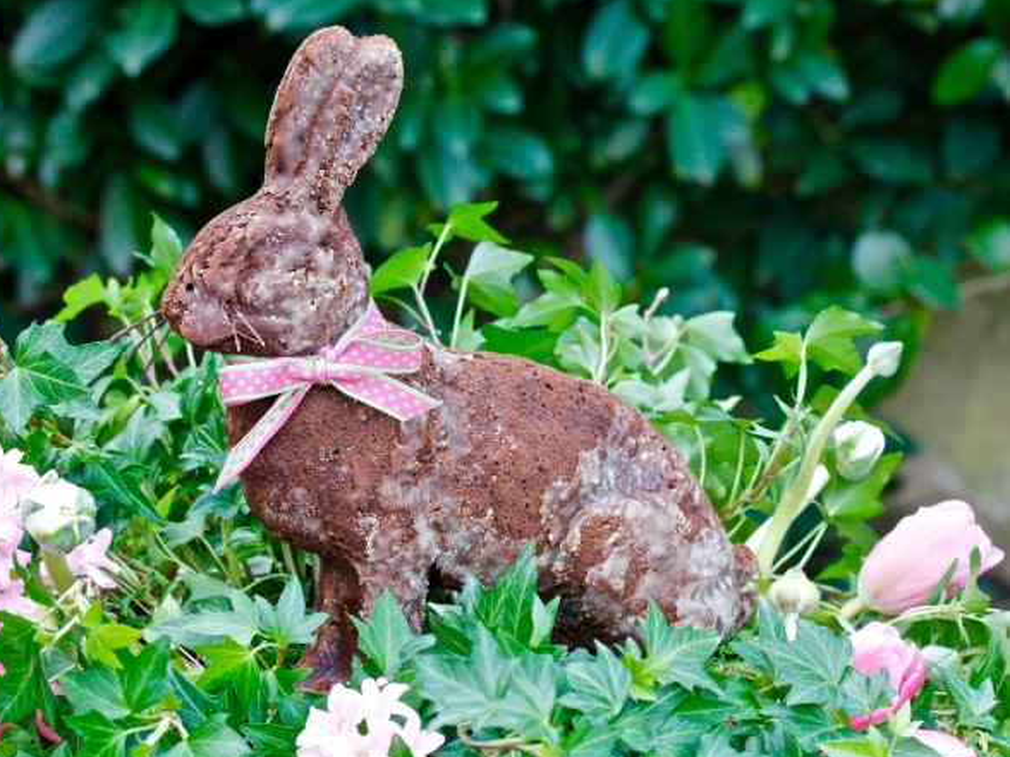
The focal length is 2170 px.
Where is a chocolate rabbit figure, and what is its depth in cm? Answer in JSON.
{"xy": [445, 450], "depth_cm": 89.1}
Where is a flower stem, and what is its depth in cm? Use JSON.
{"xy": [808, 471], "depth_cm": 99.7}
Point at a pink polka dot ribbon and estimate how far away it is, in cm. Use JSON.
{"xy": [325, 369], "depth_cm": 87.4}
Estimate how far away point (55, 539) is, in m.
0.86
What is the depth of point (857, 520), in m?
1.08
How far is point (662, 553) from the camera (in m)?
0.92
